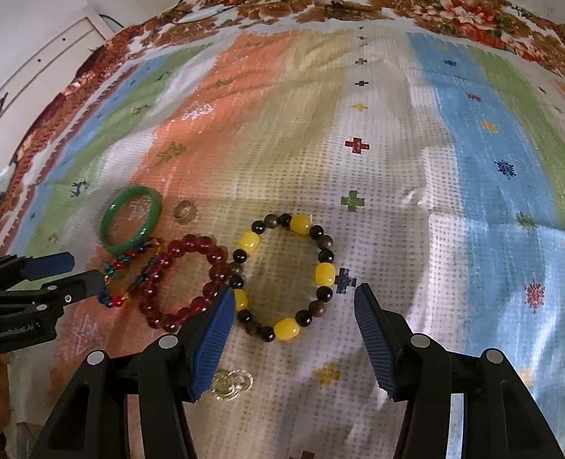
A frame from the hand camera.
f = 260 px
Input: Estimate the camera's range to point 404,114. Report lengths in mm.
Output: About 213 mm.
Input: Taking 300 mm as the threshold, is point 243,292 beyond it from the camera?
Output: No.
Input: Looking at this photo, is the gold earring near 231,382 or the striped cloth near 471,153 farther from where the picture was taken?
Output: The striped cloth.
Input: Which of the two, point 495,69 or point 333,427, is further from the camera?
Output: Point 495,69.
